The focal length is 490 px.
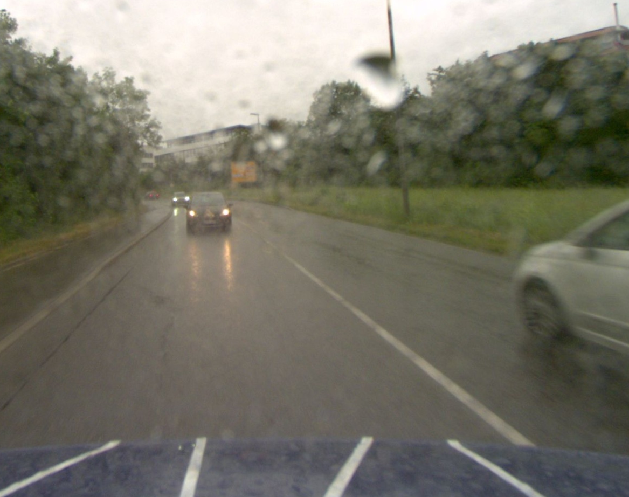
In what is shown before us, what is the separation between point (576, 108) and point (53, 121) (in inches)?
1241

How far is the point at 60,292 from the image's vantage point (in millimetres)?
7548

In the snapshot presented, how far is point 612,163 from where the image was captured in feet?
104

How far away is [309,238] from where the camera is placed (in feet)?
53.2

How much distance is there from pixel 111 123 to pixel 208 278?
2531 cm

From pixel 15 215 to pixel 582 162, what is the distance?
31.8m

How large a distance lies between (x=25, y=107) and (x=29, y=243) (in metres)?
5.11

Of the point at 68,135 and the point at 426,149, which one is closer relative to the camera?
the point at 68,135

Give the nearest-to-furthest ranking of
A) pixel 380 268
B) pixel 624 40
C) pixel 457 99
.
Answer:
pixel 380 268 < pixel 457 99 < pixel 624 40

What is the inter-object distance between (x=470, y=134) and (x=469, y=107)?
596 cm

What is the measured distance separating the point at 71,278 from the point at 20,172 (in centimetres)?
704

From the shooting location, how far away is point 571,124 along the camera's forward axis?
3368cm

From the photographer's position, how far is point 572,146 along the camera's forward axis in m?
33.3

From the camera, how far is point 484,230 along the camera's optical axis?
1345 cm

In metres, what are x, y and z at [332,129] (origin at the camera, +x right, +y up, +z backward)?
(1.84, 15.43, -64.47)

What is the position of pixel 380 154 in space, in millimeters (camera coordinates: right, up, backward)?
(6013, 9548, -51123)

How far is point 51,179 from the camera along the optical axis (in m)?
16.0

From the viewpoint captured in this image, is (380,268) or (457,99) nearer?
(380,268)

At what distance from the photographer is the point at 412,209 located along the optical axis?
17750mm

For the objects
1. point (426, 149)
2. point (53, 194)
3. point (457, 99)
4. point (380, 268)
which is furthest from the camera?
point (426, 149)

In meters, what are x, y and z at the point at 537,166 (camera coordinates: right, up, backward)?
(13.40, 5.39, -34.55)

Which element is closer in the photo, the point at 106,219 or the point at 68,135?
the point at 68,135

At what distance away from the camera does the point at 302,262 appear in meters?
11.3
